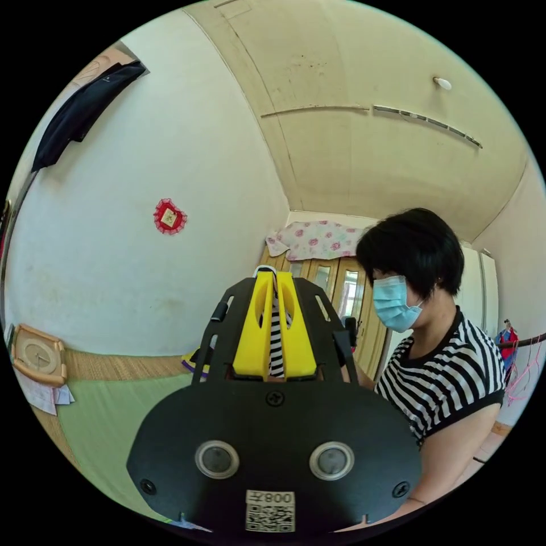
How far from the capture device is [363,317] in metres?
2.345

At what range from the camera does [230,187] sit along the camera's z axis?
1.792 m

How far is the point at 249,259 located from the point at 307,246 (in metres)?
1.093

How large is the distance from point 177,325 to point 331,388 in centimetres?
183.8

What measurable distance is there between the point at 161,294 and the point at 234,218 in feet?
4.286

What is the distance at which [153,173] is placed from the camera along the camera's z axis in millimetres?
918

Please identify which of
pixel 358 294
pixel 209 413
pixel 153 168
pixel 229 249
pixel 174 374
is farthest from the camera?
pixel 358 294

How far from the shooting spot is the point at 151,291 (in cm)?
115.1

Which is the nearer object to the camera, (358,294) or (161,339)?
(161,339)

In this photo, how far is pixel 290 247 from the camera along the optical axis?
9.755ft

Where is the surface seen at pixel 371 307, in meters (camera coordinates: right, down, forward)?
(1.558, 0.499, 2.331)

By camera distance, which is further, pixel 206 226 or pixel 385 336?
pixel 385 336

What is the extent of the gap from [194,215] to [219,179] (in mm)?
573

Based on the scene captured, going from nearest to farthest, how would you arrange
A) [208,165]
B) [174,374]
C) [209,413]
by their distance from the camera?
[209,413] < [174,374] < [208,165]

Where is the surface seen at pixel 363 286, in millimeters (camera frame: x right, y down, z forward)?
(1484, 159, 2495)

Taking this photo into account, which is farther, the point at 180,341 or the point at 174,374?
the point at 180,341

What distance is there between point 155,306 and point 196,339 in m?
0.753

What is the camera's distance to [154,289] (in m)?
1.183

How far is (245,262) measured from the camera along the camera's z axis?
2470mm

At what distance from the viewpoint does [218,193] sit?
164.9cm

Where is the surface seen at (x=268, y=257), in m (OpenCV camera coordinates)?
(-0.142, -0.364, 2.936)

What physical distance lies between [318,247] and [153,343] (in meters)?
2.782

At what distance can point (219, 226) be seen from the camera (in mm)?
1795
